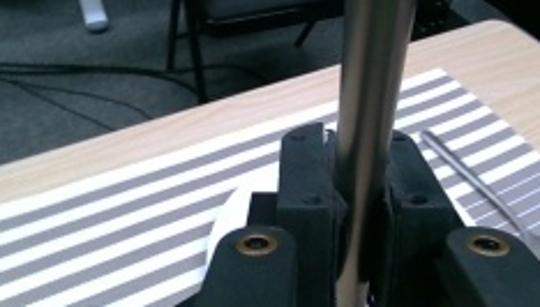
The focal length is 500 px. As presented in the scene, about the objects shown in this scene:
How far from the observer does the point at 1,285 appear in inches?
13.89

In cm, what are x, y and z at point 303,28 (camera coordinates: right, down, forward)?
(11.6, -42.5, 169.7)

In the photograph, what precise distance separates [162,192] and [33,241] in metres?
0.098

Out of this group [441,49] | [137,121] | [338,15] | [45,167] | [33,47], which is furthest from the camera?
[33,47]

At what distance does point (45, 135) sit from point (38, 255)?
1075mm

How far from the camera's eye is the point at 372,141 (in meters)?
0.077

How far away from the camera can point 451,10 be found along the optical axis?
1.638 metres

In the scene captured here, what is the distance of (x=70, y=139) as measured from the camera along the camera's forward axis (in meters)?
1.343

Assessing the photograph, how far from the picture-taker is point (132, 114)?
1410 millimetres

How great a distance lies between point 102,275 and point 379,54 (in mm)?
334

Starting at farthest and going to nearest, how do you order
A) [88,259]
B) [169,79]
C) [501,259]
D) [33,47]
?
[33,47], [169,79], [88,259], [501,259]

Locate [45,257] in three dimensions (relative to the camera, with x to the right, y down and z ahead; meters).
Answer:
(-0.159, 0.074, 0.368)

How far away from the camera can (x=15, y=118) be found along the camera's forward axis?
1393 mm

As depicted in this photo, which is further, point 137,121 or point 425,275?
point 137,121

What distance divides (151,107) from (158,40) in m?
0.323

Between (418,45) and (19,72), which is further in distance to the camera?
(19,72)

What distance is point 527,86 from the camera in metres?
0.515

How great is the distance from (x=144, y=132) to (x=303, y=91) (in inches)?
6.25

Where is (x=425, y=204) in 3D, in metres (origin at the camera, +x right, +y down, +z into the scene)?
(0.025, 0.008, 0.078)

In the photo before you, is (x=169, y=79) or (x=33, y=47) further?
(x=33, y=47)

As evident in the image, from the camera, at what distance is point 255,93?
0.498m

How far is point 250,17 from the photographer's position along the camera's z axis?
1.030m
